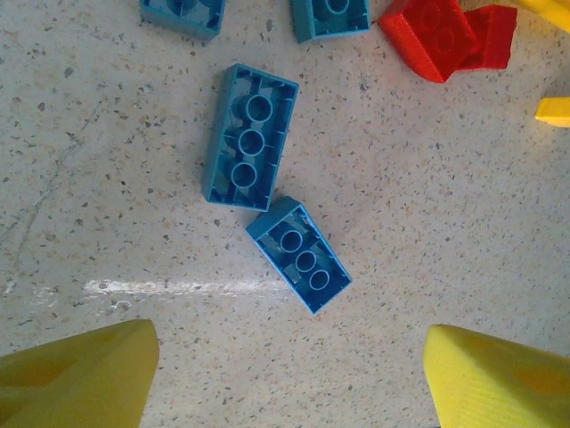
Query: Does hugging the right side of the frame give more or less clearance from the red lego at pixel (430, 33) than hugging the left side? Answer in JSON.
Result: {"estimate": "less"}
Query: If you numbered the red lego at pixel (430, 33) and the blue lego at pixel (256, 102) from right to left, which would get number 1: the red lego at pixel (430, 33) or the blue lego at pixel (256, 102)? Answer in JSON.
Result: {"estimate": "the red lego"}
